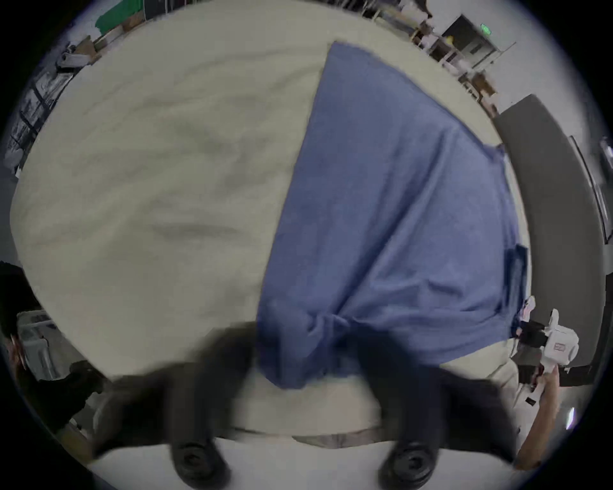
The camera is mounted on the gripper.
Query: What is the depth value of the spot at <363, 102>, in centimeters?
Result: 16.9 centimeters
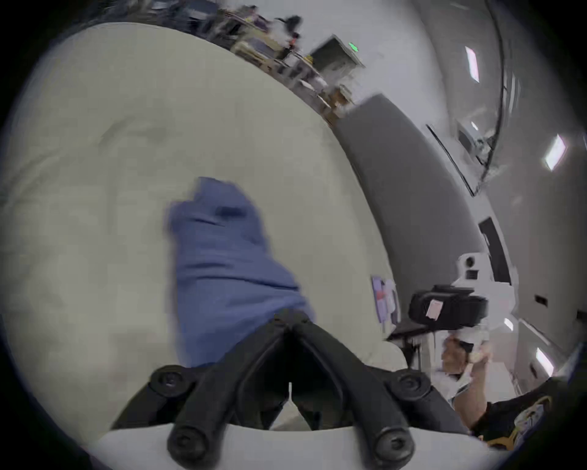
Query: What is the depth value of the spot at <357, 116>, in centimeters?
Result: 105.0 centimeters
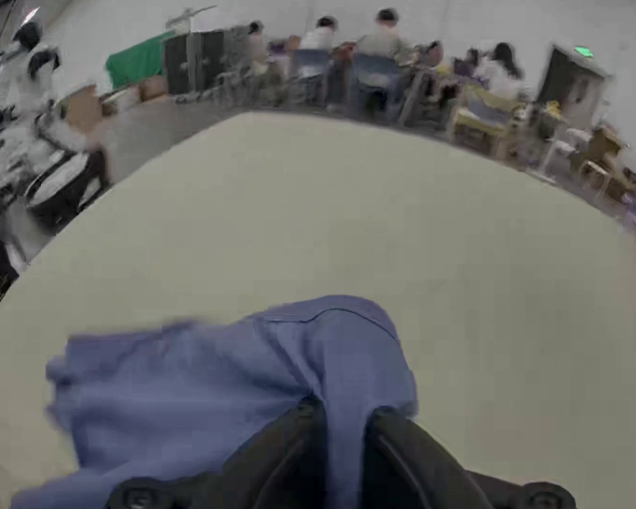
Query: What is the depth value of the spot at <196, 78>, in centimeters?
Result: 376.9 centimeters
